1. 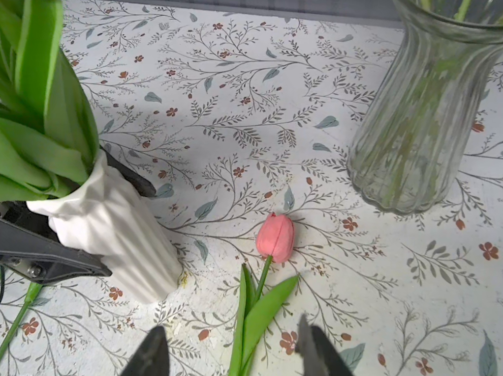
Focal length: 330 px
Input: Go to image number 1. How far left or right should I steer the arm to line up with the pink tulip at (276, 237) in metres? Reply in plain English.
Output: Best guess: 0.033 meters to the right.
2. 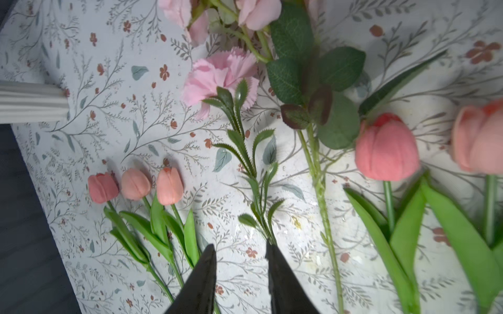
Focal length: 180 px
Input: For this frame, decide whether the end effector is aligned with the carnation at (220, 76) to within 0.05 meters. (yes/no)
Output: No.
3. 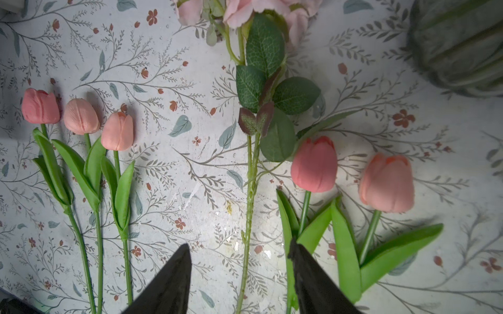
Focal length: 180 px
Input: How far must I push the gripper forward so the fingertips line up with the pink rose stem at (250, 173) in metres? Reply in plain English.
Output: Estimated 0.083 meters.
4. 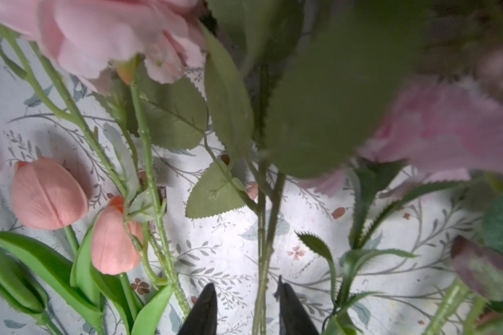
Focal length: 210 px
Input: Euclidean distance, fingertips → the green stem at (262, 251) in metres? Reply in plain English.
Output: 0.043 meters.
